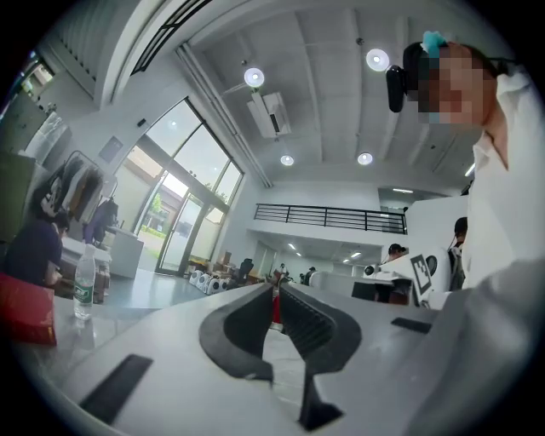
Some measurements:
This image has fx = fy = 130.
1. Quick one: depth of the point at (332, 180)? Reply in plain English.
Looks like 4.36 metres.
2. So how far is the point at (332, 180) from the point at (199, 210)? Reply in plain English.
4.53 metres or so.
3. Quick one: depth of the point at (199, 210)? Reply in plain English.
It's about 3.37 metres away.
4. What's the camera's distance to the point at (344, 173)? Reply in plain English.
The point at (344, 173) sits about 4.16 metres away.
5. So how far is the point at (342, 232) from the point at (182, 220)? Reply in plain English.
Roughly 4.62 metres in a straight line.
6. Of the two, the point at (226, 207) and the point at (182, 220), which one is farther back? Reply in plain English.
The point at (226, 207) is deeper.
7. How far is the point at (193, 208) from the point at (226, 207)? Reply in plain English.
Somewhere around 1.14 metres.
8. Which is closer to the camera if you compare the point at (342, 232) and the point at (193, 208)? Reply in plain English.
That would be the point at (193, 208).
